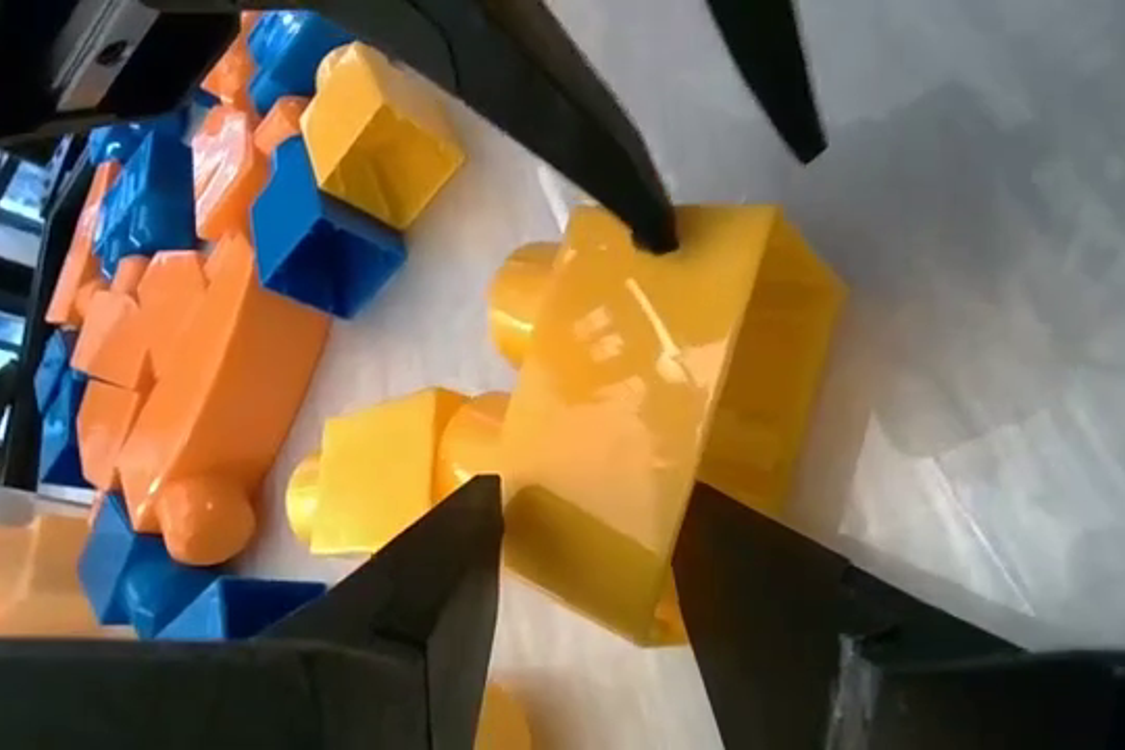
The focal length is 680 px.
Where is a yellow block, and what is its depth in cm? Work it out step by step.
Position in the image: (386, 155)
Edges: (315, 97), (443, 182)
Span in pixels = sqrt((443 - 315)^2 + (182 - 97)^2) = 154 px
Real span: about 4.5 cm
Distance = focal length * real span / span in pixels = 680 * 4.5 / 154 = 19.9 cm
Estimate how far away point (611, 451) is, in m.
0.097
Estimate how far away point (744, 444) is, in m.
0.109
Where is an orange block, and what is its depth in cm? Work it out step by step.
Position in the image: (209, 430)
Edges: (163, 375), (286, 433)
Span in pixels = sqrt((286 - 163)^2 + (433 - 375)^2) = 136 px
Real span: about 4.5 cm
Distance = focal length * real span / span in pixels = 680 * 4.5 / 136 = 22.5 cm
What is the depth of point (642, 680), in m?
0.121
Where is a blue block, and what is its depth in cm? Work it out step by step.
Position in the image: (330, 253)
Edges: (262, 192), (372, 297)
Span in pixels = sqrt((372 - 262)^2 + (297 - 192)^2) = 152 px
Real span: about 4.7 cm
Distance = focal length * real span / span in pixels = 680 * 4.7 / 152 = 21.0 cm
